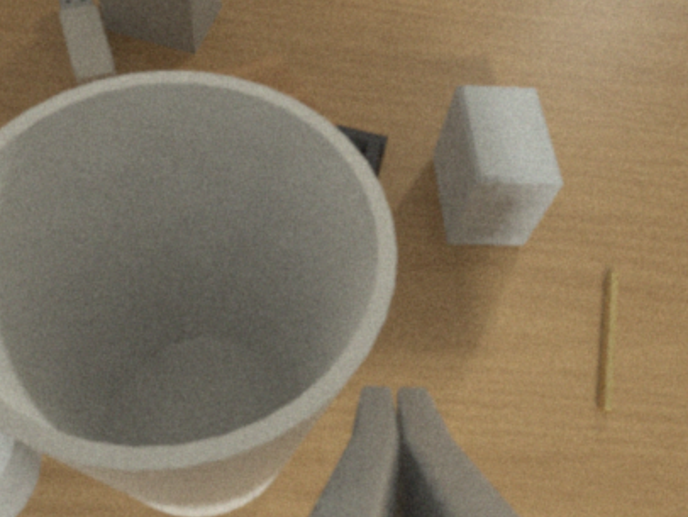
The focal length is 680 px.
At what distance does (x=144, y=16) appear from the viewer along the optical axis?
0.816 feet

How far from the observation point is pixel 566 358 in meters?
0.212

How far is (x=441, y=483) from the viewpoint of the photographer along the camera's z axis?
0.091m

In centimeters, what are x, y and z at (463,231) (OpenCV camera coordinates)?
(3.9, -0.9, 22.0)

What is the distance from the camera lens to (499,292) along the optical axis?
0.724 ft

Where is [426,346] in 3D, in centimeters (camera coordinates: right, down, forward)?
(2.5, 2.7, 20.8)

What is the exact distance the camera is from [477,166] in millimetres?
199

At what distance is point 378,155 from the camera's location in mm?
235

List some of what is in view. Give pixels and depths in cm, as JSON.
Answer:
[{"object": "cup", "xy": [160, 282], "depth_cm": 17.0}, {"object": "block", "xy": [493, 165], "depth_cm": 19.9}, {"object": "USB stick", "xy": [85, 38], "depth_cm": 24.5}]

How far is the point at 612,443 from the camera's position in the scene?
0.199 m

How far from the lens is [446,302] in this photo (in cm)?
21.7
